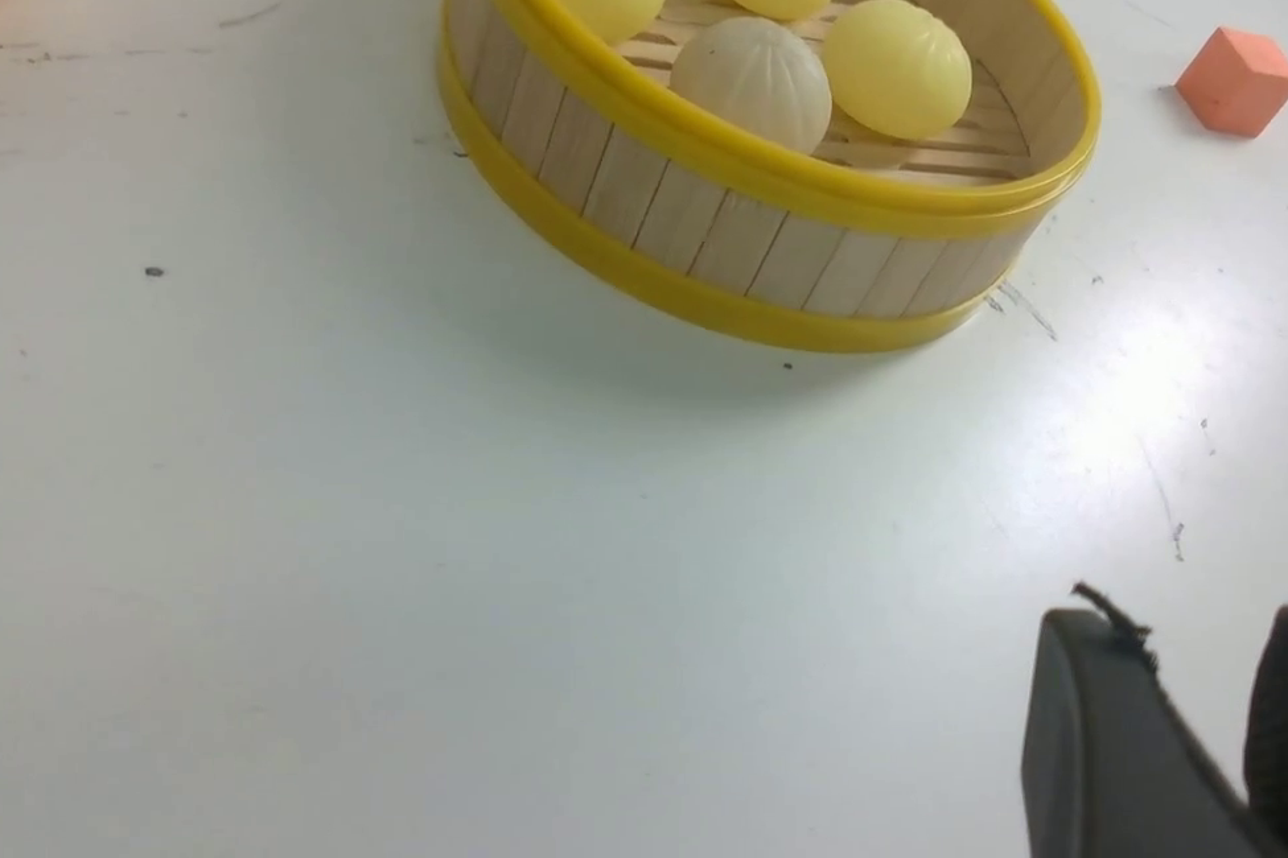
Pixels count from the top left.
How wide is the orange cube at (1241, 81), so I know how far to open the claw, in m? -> 0.047
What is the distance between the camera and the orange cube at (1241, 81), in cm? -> 56.7
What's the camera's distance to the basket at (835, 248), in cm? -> 35.0
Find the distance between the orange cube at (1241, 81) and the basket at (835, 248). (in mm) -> 321
